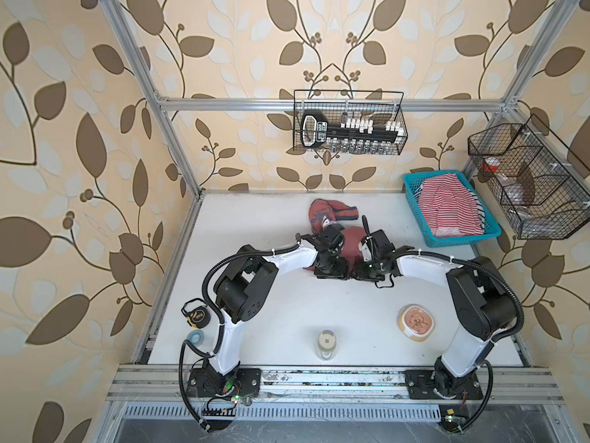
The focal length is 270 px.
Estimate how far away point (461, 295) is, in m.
0.499
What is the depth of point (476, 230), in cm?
100.0
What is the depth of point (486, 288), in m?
0.542
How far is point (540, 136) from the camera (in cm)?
80.2
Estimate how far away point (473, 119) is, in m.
0.993
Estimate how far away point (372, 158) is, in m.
1.124
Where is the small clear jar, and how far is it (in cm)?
(326, 346), 72.5 cm
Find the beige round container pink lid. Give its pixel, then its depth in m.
(416, 322), 0.840 m
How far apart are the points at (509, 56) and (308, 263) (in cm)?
87.6
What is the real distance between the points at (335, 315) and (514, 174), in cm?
71.9
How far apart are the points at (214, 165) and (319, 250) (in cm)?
70.5
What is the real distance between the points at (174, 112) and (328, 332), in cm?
90.8
